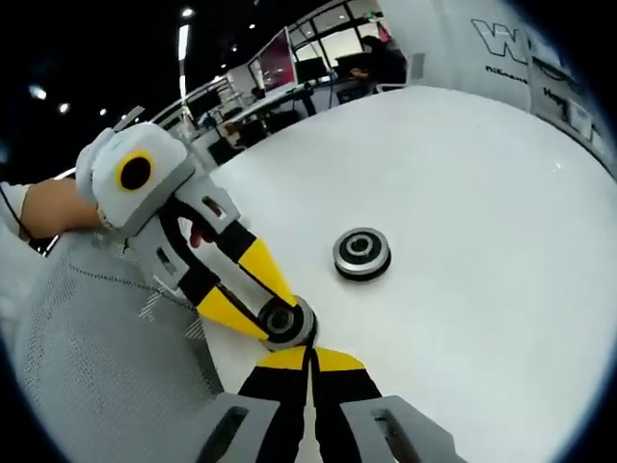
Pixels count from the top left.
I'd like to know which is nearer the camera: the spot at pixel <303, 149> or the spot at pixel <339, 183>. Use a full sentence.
Out of the spot at pixel <303, 149> and the spot at pixel <339, 183>, closest to the camera is the spot at pixel <339, 183>.

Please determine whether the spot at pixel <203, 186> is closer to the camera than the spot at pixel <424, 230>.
yes

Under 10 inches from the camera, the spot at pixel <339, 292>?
yes

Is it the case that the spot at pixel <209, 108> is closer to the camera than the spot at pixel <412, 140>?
no

